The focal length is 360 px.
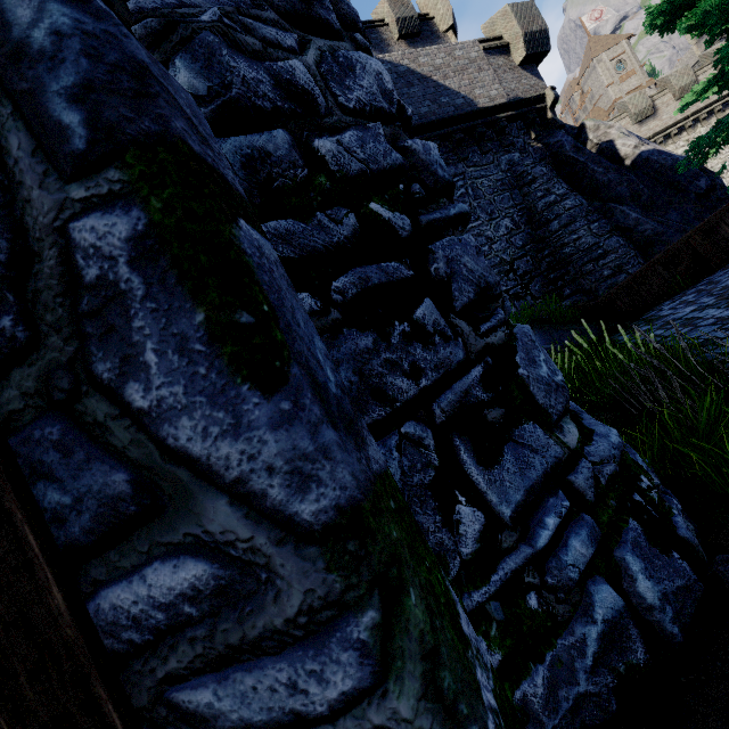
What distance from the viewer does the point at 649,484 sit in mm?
2059

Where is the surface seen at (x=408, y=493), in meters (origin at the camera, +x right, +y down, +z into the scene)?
(0.17, 0.51, 1.43)

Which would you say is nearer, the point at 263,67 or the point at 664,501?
the point at 263,67

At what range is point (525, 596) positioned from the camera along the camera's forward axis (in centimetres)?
151

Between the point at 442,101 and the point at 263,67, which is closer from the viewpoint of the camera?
the point at 263,67

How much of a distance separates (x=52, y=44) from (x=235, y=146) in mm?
824

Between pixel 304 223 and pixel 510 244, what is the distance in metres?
12.4

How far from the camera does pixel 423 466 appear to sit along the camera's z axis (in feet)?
4.93

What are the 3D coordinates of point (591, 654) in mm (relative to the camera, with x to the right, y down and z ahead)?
(921, 1174, 1477)

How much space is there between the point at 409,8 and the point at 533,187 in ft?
39.7

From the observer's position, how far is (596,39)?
209 ft

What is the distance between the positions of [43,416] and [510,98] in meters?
16.4

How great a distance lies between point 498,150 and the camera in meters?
12.9

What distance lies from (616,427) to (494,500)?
307 cm

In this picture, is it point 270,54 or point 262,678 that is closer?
point 262,678

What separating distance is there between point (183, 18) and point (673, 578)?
10.5ft

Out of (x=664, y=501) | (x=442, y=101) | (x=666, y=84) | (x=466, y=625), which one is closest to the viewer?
(x=466, y=625)

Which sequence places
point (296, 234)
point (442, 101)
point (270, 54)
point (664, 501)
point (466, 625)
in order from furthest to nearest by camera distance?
point (442, 101) → point (664, 501) → point (270, 54) → point (296, 234) → point (466, 625)

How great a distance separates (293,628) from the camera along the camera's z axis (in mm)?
670

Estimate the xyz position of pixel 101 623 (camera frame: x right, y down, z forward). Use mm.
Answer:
(-537, 530, 746)

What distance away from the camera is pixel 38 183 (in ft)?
2.32

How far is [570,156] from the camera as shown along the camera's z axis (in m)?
13.1

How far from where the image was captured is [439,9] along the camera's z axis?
1794cm
